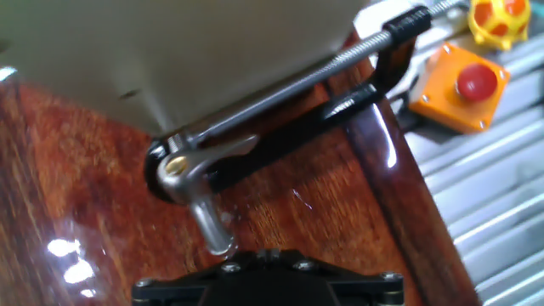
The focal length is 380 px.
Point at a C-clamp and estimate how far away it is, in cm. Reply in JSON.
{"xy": [341, 100], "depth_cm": 41.4}
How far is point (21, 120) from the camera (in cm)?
44.2
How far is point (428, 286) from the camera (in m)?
0.443
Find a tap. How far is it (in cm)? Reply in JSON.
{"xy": [197, 189], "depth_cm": 26.8}
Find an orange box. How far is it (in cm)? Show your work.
Location: (460, 89)
Edge pixels: (443, 124), (474, 55)
Apparent size = sqrt((474 - 443)**2 + (124 - 55)**2) = 76 px
True size ~ 7.7 cm
Depth = focal length * true size / apparent size = 380 * 7.7 / 76 = 38.5 cm
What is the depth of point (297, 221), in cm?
44.4
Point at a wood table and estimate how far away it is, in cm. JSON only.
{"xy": [76, 161], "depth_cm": 44.1}
